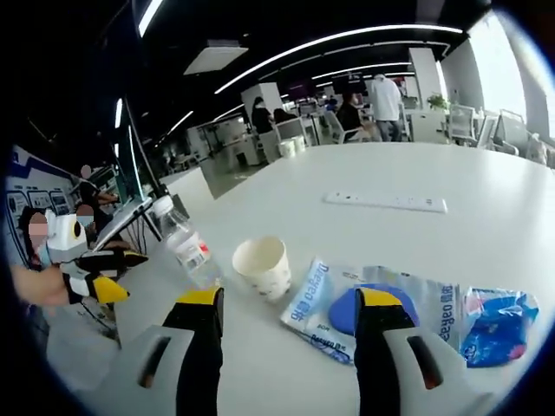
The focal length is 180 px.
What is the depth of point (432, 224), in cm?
26.0
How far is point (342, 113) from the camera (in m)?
2.24
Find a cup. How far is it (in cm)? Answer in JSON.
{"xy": [258, 260], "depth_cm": 23.3}
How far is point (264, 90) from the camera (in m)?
4.73
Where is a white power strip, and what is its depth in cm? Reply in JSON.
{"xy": [343, 198], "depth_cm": 42.8}
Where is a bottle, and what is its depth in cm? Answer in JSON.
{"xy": [182, 240], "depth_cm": 23.0}
